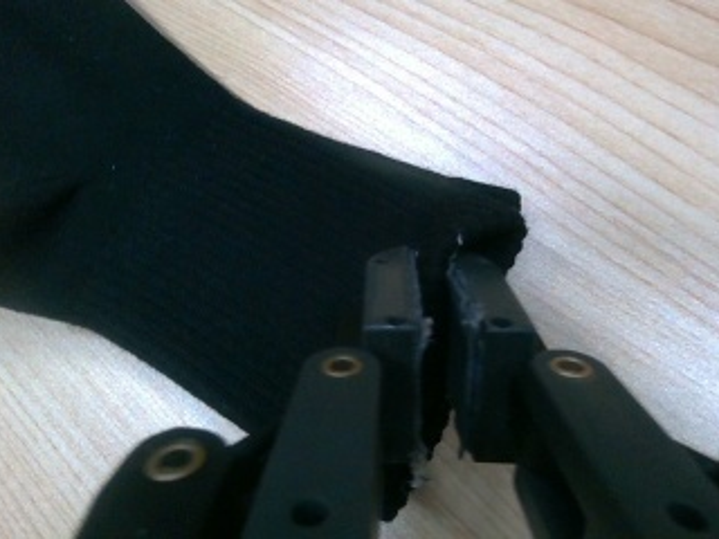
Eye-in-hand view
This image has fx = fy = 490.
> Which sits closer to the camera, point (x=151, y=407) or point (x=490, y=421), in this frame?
Point (x=490, y=421)
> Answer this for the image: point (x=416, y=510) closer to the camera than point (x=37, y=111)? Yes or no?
Yes
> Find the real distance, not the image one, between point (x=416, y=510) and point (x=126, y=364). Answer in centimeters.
About 8.3 centimeters
